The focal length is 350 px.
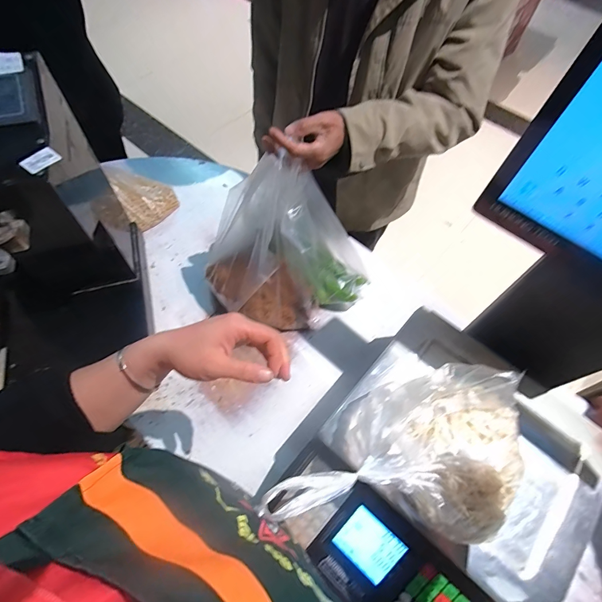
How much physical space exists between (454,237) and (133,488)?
6.285 ft

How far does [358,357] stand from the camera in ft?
2.415

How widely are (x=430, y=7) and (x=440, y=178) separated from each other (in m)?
1.400

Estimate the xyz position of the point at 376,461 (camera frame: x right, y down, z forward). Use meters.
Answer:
(0.089, 0.190, 0.420)

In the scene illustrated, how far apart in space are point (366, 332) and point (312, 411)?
7.96 inches

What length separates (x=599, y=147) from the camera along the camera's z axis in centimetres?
32.4

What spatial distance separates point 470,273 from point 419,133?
4.681 feet

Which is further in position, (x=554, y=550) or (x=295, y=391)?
(x=295, y=391)

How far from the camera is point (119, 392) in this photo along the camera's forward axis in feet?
1.189

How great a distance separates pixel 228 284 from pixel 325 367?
0.839ft

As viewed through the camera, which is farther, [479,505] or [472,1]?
[472,1]

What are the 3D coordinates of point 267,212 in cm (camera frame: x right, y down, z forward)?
(-5.5, -14.5, 58.6)

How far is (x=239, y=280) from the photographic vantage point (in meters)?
0.662

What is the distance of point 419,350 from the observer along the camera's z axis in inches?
22.88

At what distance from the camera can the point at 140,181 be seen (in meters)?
0.877

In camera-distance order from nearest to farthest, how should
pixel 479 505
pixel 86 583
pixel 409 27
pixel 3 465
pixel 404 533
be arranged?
pixel 86 583, pixel 3 465, pixel 479 505, pixel 404 533, pixel 409 27

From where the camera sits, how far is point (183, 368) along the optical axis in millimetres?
344

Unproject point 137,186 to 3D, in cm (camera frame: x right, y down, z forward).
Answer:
(-40.1, -28.2, 87.0)

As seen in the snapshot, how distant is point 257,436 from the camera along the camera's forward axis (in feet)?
2.136

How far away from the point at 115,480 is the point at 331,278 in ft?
1.688

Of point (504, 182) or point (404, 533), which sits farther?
point (404, 533)

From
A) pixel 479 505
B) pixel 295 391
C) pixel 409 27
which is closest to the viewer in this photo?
pixel 479 505

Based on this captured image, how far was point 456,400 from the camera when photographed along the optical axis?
18.38 inches
